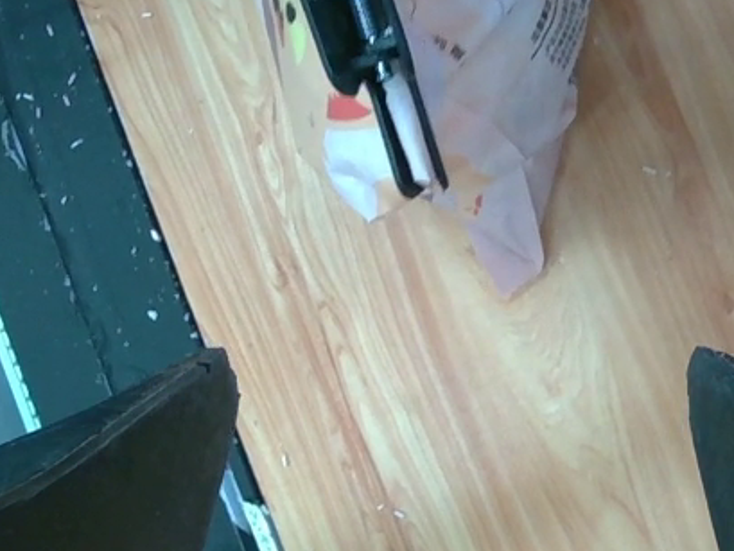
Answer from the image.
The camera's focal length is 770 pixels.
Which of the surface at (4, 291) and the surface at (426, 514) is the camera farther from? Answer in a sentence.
Of the surface at (4, 291) and the surface at (426, 514), the one with the larger depth is the surface at (4, 291).
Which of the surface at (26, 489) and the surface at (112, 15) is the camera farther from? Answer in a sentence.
Of the surface at (26, 489) and the surface at (112, 15), the one with the larger depth is the surface at (112, 15).
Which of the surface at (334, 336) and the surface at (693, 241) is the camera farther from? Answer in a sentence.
Of the surface at (334, 336) and the surface at (693, 241), the one with the larger depth is the surface at (334, 336).
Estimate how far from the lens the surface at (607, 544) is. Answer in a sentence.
By my estimate, the surface at (607, 544) is 35.7 cm from the camera.
